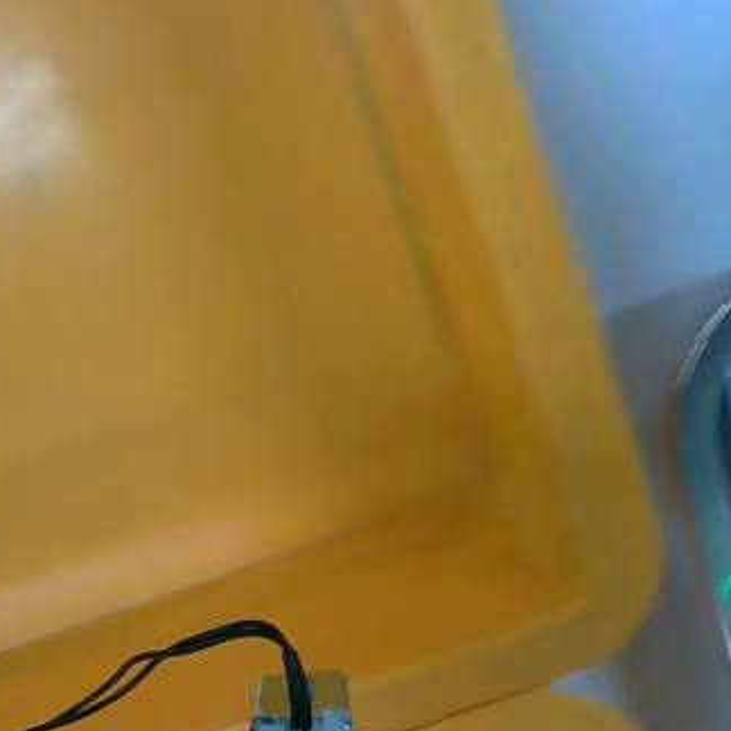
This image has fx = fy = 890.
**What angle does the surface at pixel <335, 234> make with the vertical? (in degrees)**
88 degrees

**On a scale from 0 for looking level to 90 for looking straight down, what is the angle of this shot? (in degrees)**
75 degrees

